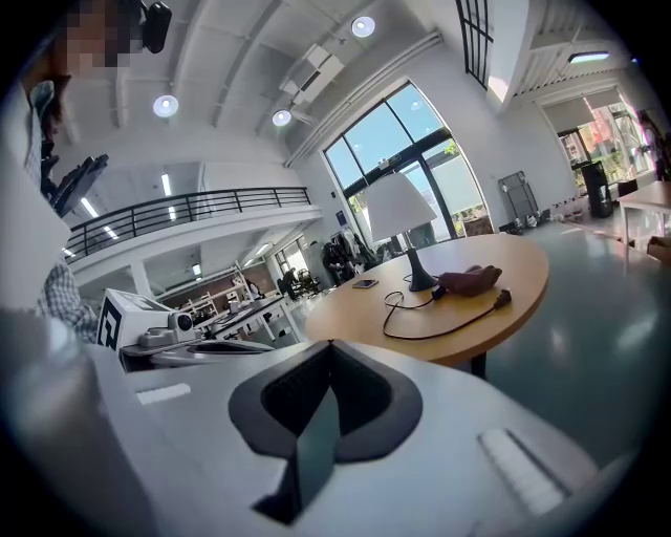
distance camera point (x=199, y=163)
2901 millimetres.
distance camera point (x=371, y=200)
427 millimetres.
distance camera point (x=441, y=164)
2777 millimetres.
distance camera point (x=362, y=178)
3977 millimetres.
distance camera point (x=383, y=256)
4120 millimetres.
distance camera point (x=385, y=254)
4093 millimetres.
